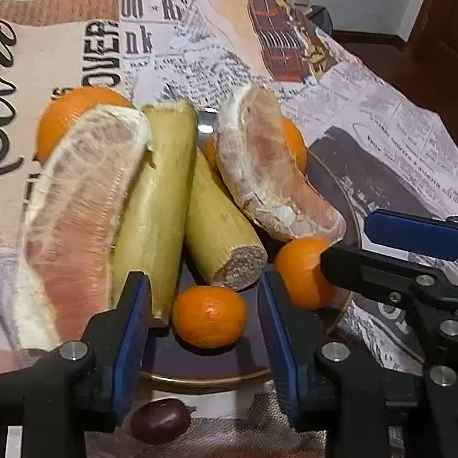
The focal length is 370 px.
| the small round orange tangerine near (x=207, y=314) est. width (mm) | 33 |
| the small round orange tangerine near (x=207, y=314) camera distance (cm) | 14.7 |
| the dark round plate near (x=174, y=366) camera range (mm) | 147 |
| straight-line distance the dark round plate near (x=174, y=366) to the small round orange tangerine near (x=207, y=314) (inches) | 1.1 |
